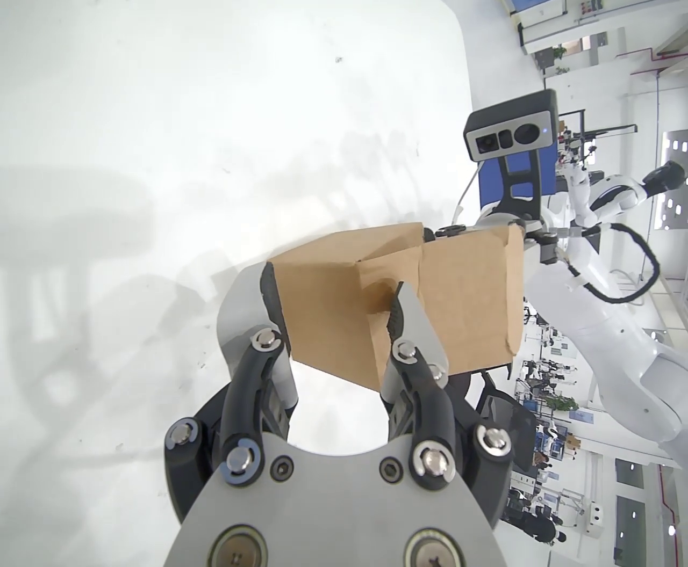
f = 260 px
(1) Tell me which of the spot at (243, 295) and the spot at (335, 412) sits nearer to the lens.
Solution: the spot at (243, 295)
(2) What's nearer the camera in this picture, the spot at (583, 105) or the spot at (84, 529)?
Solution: the spot at (84, 529)
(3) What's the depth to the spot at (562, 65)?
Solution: 4.321 m
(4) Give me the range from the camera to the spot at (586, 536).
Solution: 4.099 m
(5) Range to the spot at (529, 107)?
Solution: 0.181 m
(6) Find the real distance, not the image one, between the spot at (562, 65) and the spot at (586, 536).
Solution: 8.940 m
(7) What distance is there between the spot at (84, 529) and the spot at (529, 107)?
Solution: 0.375 m
